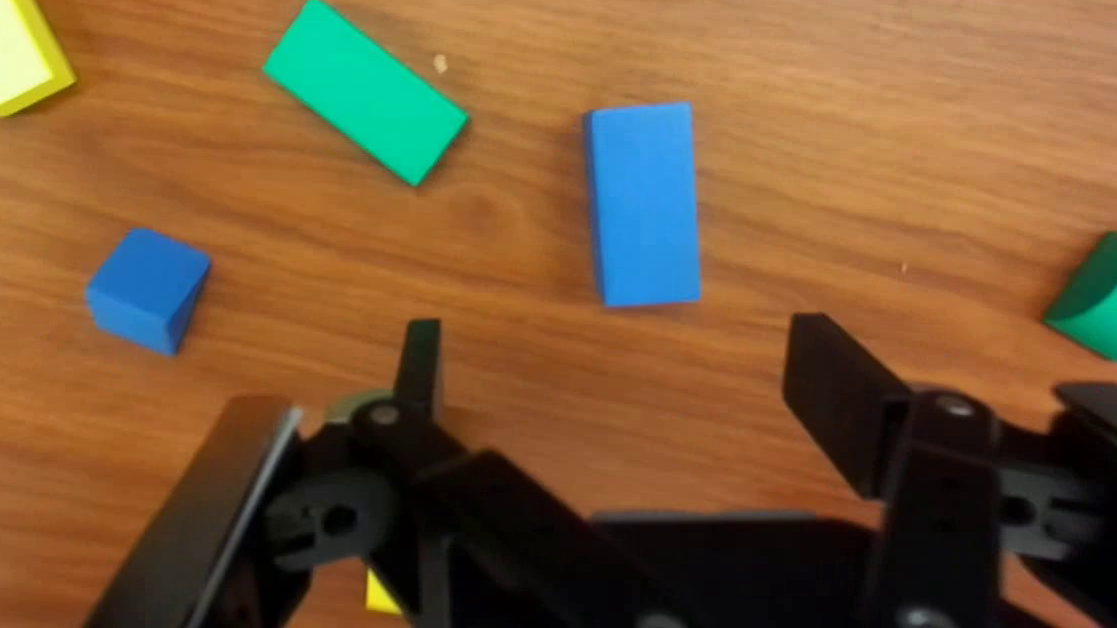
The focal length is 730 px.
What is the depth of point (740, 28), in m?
0.23
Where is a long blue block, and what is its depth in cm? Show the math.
Location: (645, 207)
Edge pixels: (637, 106), (649, 305)
Span in the image = √((649 − 637)² + (305 − 106)²) = 199 px
True span ≈ 6.0 cm
Distance from the camera = focal length × true span ÷ span in the image = 730 × 6.0 ÷ 199 = 22.0 cm
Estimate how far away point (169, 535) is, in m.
0.09
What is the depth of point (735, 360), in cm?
24.5
